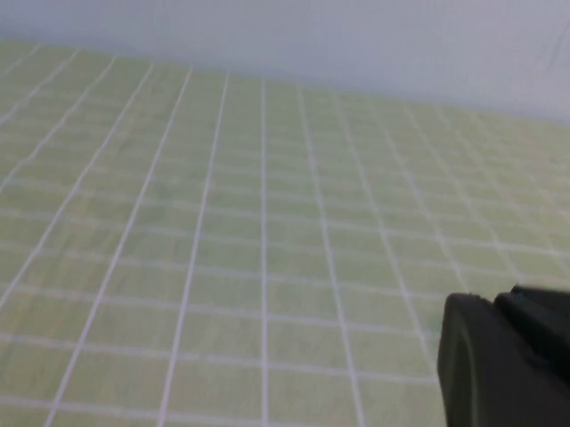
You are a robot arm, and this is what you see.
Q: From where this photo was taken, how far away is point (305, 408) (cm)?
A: ~27.1 cm.
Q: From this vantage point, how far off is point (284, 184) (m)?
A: ~0.478 m.
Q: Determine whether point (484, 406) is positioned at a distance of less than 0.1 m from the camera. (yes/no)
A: Yes.
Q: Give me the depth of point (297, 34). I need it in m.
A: ~0.715 m.
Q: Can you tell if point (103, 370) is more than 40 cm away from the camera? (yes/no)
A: No.
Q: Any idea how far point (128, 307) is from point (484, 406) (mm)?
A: ~269 mm.
